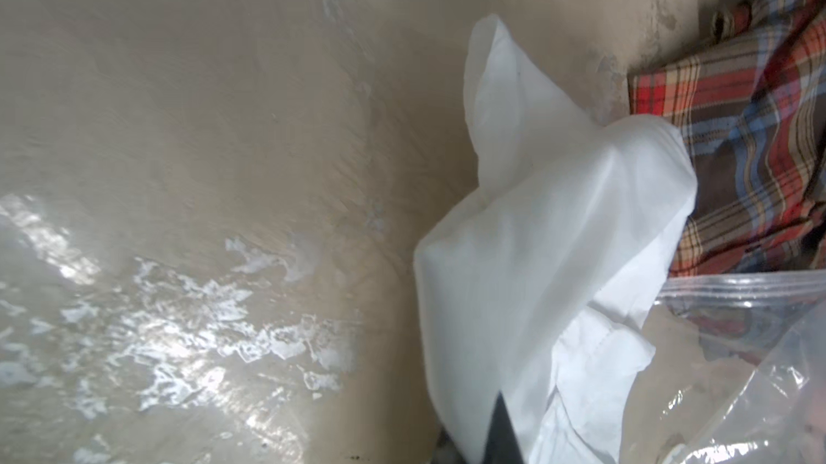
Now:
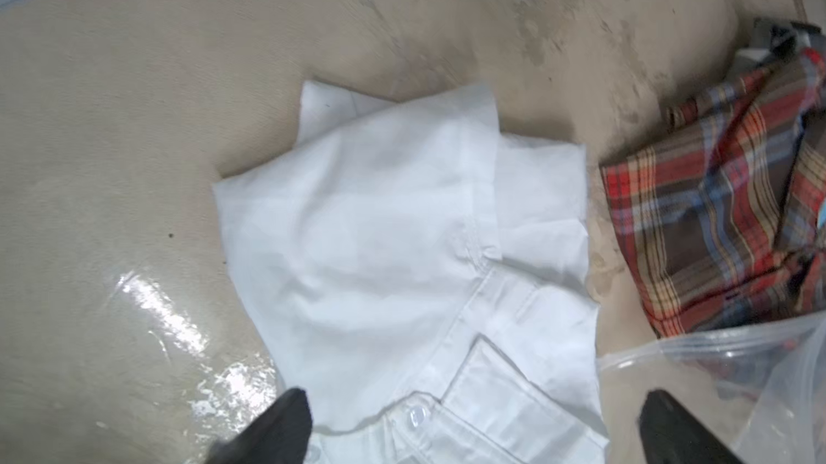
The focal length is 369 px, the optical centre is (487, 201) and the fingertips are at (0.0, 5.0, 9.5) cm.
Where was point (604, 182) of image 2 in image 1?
[631, 97]
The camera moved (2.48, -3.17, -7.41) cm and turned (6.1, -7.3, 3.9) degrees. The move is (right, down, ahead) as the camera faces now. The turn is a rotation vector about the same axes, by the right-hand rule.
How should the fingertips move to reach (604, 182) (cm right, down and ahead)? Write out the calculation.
Match in image 1: (631, 97)
Lens distortion: small
Without the rotation = (631, 97) rotated by (-6.1, 7.3, -3.9) degrees = (677, 122)
Parallax in x = 677 - 604 = 73 px
Pixels from centre = 677 - 487 = 190 px
Depth = (focal length · move right - pixels from centre · move ahead) / parallax = (369 · 2.48 - 190 · (-7.41)) / 73 = (915.12 - (-1407.9)) / 73 = 2323.02 / 73 = 31.8 cm
Right of the camera = (x - centre x) · depth / focal length = (604 - 487) · 31.8 / 369 = 10.1 cm
Down from the camera = (y - centre y) · depth / focal length = (182 - 201) · 31.8 / 369 = -1.6 cm
From the fingertips = (right, down, depth) - fingertips = (10.1, -1.6, 31.8) - (0.0, 5.0, 9.5) = (10.1, -6.6, 22.3) cm
Between the fingers? no
